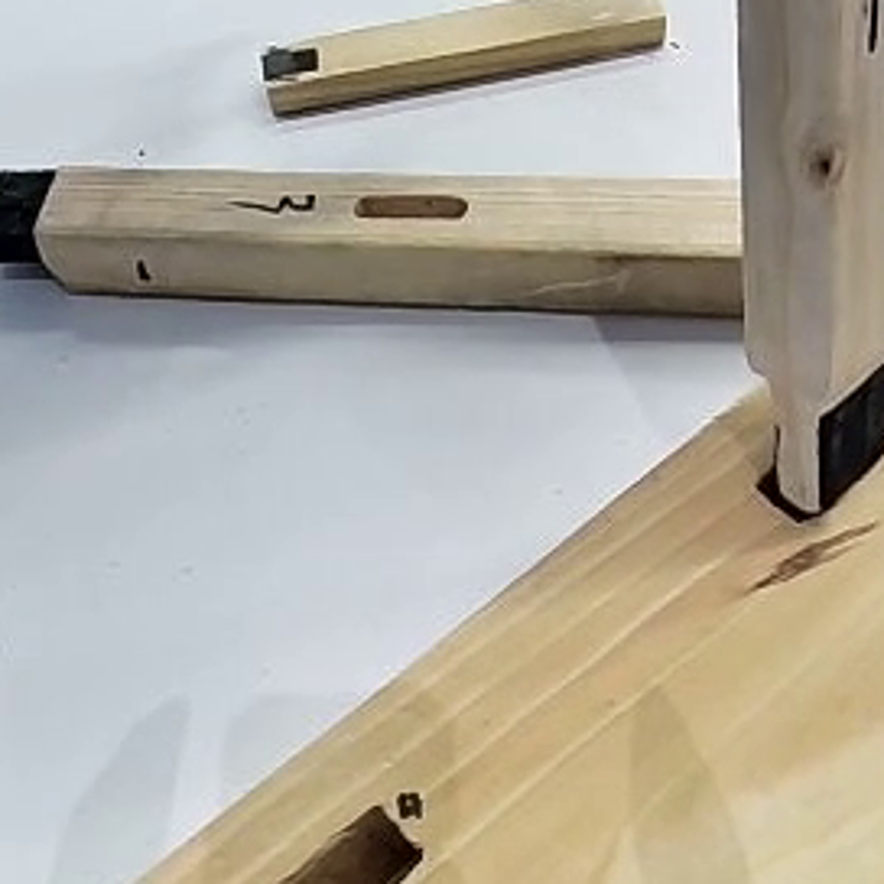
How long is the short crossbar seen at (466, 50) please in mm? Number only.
134
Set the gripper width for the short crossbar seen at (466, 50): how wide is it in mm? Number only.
28
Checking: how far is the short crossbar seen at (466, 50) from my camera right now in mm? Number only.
324
